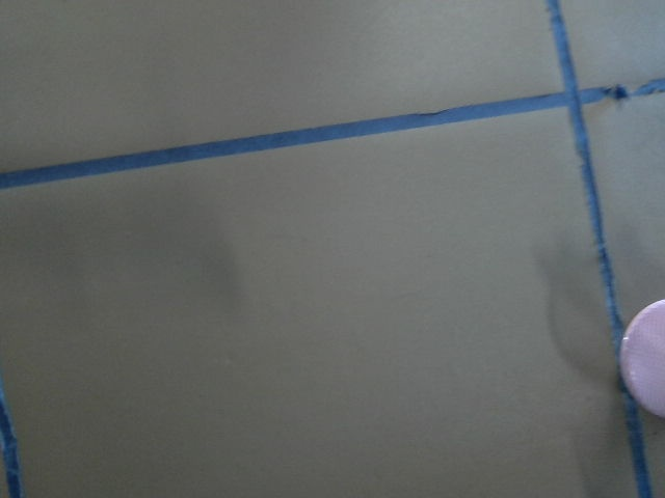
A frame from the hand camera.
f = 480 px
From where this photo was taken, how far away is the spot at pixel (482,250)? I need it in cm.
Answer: about 32.3 centimeters
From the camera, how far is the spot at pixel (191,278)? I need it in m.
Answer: about 0.308 meters
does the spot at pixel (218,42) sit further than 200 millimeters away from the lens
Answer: yes
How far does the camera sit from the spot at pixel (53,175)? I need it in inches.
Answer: about 12.0 inches
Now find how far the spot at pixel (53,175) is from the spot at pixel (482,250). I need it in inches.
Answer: about 11.0 inches
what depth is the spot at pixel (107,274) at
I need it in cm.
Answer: about 30.4 centimeters
